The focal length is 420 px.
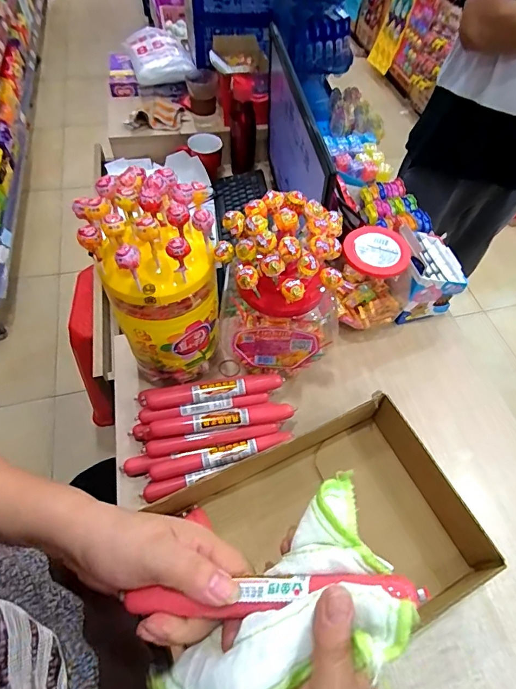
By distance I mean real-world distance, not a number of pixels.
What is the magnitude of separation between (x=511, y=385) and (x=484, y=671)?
1.47 metres

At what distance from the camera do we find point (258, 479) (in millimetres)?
590

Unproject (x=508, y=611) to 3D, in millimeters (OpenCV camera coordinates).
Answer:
(303, 320, 518)

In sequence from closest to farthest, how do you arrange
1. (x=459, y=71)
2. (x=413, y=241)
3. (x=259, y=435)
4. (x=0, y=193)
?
(x=259, y=435) → (x=413, y=241) → (x=459, y=71) → (x=0, y=193)

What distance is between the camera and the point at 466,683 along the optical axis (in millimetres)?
484

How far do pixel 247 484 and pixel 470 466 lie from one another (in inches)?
12.95

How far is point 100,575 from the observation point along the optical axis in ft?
0.99

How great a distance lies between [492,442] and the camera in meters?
0.64

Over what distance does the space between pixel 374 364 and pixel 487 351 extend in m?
1.34

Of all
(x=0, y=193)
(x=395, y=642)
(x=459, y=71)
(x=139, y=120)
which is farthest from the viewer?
(x=0, y=193)

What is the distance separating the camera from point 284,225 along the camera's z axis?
47.6cm

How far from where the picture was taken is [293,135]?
2.480 ft

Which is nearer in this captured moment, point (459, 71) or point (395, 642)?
point (395, 642)

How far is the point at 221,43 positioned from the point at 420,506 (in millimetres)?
1213

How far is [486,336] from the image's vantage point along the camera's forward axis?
181.0 cm

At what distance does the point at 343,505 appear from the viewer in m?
0.29

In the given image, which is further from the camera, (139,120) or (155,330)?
(139,120)

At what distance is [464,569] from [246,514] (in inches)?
10.86

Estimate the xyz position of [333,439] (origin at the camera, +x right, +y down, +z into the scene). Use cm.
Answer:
(11.1, 13.5, 61.4)

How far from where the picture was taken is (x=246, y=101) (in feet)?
3.26

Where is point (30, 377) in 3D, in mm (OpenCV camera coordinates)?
(-821, 113, 1604)

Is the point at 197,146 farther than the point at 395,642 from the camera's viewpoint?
Yes

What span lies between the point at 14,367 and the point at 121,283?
1.35 metres
